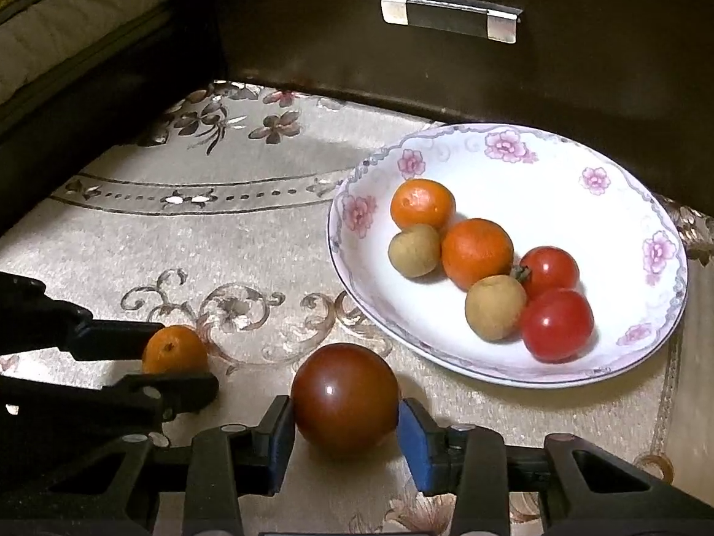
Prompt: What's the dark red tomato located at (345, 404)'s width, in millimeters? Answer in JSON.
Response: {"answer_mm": 35}

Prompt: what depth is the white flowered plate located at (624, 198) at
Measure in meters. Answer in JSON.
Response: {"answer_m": 0.222}

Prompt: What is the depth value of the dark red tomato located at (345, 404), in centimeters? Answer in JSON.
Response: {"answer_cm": 13.3}

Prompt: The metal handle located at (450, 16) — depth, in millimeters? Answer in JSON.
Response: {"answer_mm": 236}

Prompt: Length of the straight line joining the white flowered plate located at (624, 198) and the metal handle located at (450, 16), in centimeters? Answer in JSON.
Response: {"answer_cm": 15.0}

